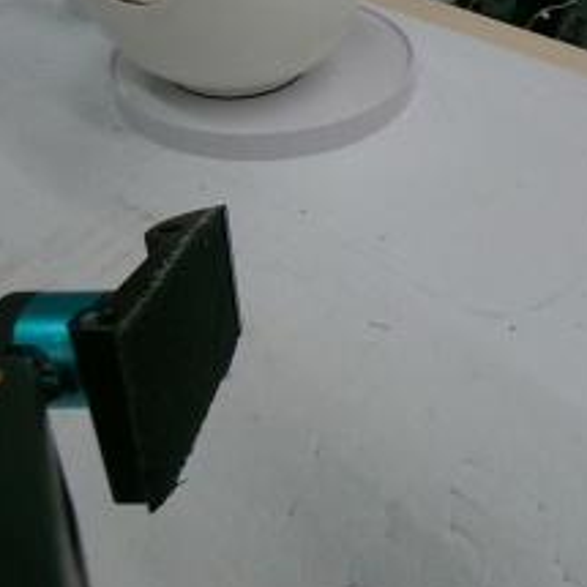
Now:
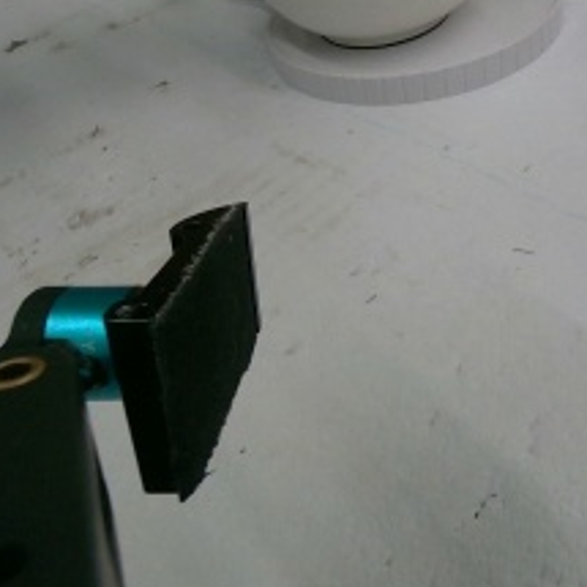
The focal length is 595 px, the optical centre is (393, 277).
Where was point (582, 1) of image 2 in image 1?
[431, 67]
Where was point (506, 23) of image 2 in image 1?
[361, 85]
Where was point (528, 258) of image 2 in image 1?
[383, 332]
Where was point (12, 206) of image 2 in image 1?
out of view
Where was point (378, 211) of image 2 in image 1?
hidden
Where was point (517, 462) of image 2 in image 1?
[376, 549]
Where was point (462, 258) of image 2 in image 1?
[320, 331]
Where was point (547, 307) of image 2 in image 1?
[402, 384]
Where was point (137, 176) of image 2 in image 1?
out of view
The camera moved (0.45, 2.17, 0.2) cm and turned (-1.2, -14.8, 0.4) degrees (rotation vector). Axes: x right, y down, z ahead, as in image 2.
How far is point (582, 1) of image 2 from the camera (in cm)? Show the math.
Match in image 1: (431, 67)
Lens distortion: small
With the camera's turn undone = (431, 67) rotated by (1.2, 14.8, -0.4) degrees = (591, 41)
Shift in y = 41 - 1 = 40 px
Pixels from centre = 41 - 277 = -236 px
Depth = (focal length * move down - pixels from centre * move ahead) / shift = (595 * 2.17 - (-236) * 0.2) / 40 = (1291.15 - (-47.2)) / 40 = 1338.35 / 40 = 33.5 cm
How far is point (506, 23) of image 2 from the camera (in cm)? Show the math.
Match in image 1: (361, 85)
Lens distortion: small
With the camera's turn undone = (361, 85) rotated by (1.2, 14.8, -0.4) degrees = (515, 67)
Shift in y = 67 - 23 = 44 px
Pixels from centre = 67 - 277 = -210 px
Depth = (focal length * move down - pixels from centre * move ahead) / shift = (595 * 2.17 - (-210) * 0.2) / 44 = (1291.15 - (-42)) / 44 = 1333.15 / 44 = 30.3 cm
